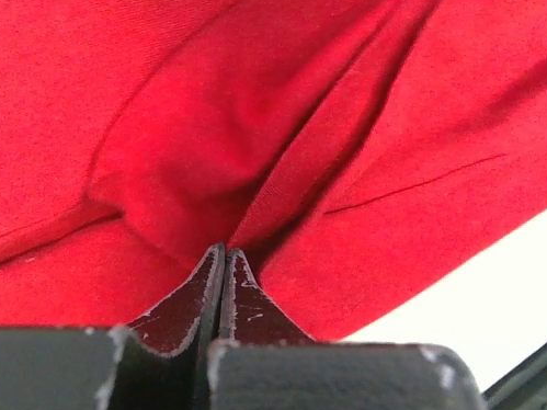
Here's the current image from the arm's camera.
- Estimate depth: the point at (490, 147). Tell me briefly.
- Looks like 20.3cm.
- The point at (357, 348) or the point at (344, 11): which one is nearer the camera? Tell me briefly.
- That's the point at (357, 348).
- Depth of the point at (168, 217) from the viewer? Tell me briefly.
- 14.9cm.
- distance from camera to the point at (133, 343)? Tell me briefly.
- I'd say 3.8cm.
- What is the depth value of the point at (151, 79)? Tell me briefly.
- Estimated at 13.8cm.
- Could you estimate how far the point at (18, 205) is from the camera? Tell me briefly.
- Roughly 13.2cm from the viewpoint.
